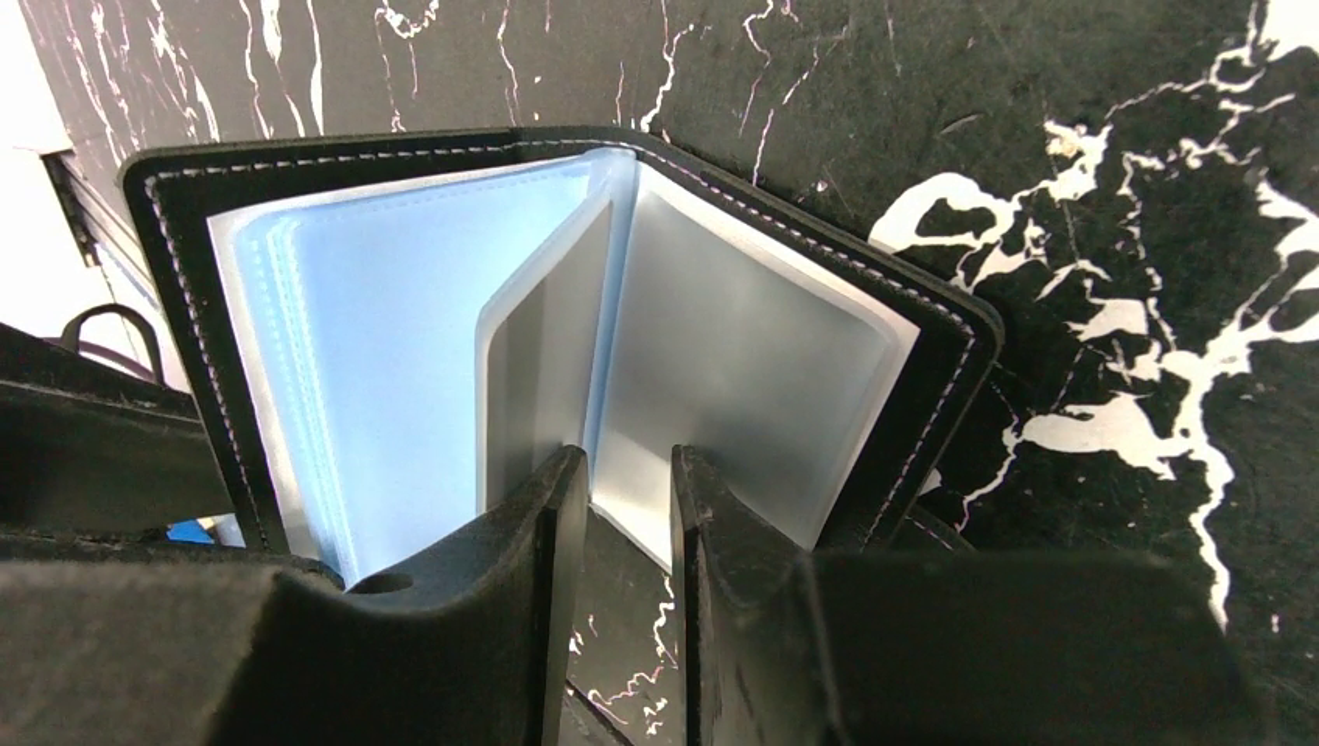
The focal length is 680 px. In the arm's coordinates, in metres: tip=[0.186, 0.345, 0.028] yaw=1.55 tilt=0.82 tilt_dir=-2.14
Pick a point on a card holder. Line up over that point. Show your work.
Card holder: at (468, 299)
Spot straight below the gripper: (652, 443)
Error right in the picture ≈ -0.014 m
Error up in the picture ≈ 0.041 m
Picture right, in the arm's axes = (cos(yaw), sin(yaw)) = (cos(1.55), sin(1.55)) = (0.021, 1.000)
Picture up, in the arm's axes = (-sin(yaw), cos(yaw)) = (-1.000, 0.021)
Move = error right × picture right + error up × picture up = -0.014 × (0.021, 1.000) + 0.041 × (-1.000, 0.021) = (-0.041, -0.013) m
Goal = tip + move = (0.186, 0.345) + (-0.041, -0.013) = (0.145, 0.332) m
Length of the move = √((-0.041)² + (-0.013)²) = 0.043 m
Lined up already (within 0.02 m)? 0.043 ≥ 0.02, so no
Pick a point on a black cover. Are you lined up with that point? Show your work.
Black cover: at (195, 182)
Spot straight below the gripper: (652, 443)
Error right in the picture ≈ -0.026 m
Error up in the picture ≈ 0.065 m
Picture right, in the arm's axes = (cos(yaw), sin(yaw)) = (cos(1.55), sin(1.55)) = (0.021, 1.000)
Picture up, in the arm's axes = (-sin(yaw), cos(yaw)) = (-1.000, 0.021)
Move = error right × picture right + error up × picture up = -0.026 × (0.021, 1.000) + 0.065 × (-1.000, 0.021) = (-0.066, -0.025) m
Goal = tip + move = (0.186, 0.345) + (-0.066, -0.025) = (0.120, 0.320) m
Length of the move = √((-0.066)² + (-0.025)²) = 0.071 m
Lined up (within 0.02 m)? 0.071 ≥ 0.02, so no
